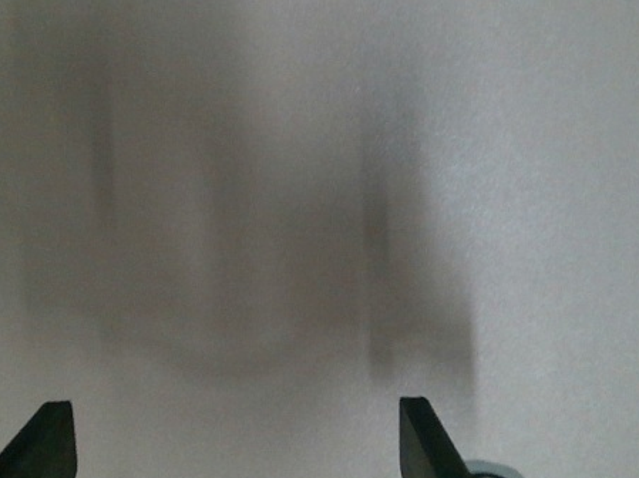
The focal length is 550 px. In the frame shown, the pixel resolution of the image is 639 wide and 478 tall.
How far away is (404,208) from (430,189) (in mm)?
10

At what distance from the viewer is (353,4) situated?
17.6 cm

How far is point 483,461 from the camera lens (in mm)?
186

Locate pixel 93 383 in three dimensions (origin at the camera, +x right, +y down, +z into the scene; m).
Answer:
(-0.080, 0.051, 0.191)

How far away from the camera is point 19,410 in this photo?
193 mm

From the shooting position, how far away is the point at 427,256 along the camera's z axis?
18.2 cm

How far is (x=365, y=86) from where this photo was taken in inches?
7.01

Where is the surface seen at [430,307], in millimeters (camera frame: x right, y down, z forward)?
(35, 22, 183)

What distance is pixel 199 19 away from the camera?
7.04 inches

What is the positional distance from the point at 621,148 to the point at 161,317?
0.518 feet

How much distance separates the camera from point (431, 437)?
130mm

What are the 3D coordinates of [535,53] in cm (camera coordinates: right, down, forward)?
(6.8, -5.9, 17.5)

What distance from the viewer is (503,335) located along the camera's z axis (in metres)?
0.182

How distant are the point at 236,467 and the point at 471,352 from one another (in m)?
0.088

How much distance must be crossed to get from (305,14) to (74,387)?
0.151 metres

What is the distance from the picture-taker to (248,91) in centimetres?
18.0

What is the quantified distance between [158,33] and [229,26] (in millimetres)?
25

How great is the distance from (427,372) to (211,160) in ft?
0.327
